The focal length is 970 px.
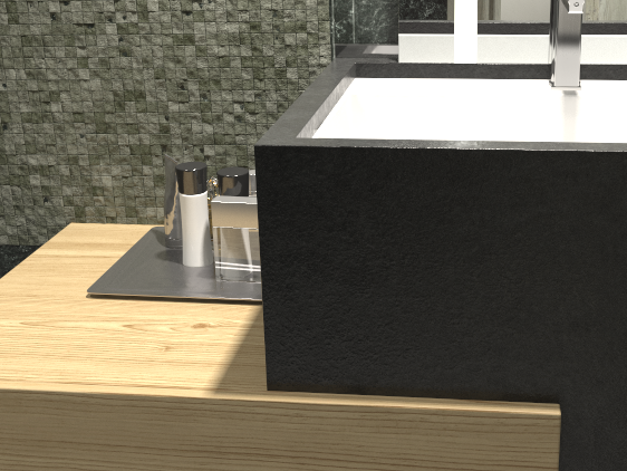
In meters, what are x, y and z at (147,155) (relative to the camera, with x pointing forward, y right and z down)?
(1.84, -0.31, -0.15)

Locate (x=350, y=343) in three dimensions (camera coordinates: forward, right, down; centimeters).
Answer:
(121, 5, 13)

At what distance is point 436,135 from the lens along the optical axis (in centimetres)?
156

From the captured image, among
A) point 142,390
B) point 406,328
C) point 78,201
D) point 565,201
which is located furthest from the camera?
point 78,201

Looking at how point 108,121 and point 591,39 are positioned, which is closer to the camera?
point 591,39

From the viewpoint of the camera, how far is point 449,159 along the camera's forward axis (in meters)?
1.11

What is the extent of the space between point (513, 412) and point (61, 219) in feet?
3.49

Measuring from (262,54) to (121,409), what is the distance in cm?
73

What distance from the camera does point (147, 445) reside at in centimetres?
129

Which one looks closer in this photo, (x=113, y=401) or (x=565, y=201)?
(x=565, y=201)

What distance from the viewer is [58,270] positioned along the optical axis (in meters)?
1.68

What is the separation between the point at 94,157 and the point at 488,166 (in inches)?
38.4

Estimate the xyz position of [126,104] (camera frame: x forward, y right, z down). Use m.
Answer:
(1.81, -0.34, -0.24)

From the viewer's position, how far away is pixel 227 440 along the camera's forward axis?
126cm

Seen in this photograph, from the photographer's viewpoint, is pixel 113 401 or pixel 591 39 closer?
pixel 113 401

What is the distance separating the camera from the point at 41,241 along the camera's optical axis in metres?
1.94

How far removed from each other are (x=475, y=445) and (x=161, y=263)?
698 millimetres

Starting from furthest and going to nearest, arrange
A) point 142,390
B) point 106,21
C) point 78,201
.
point 78,201, point 106,21, point 142,390

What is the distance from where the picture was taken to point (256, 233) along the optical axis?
66.6 ft

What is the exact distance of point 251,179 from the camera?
1646 millimetres

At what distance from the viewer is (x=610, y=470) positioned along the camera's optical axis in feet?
3.97

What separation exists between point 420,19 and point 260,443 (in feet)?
2.52

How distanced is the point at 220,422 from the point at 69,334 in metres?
0.31
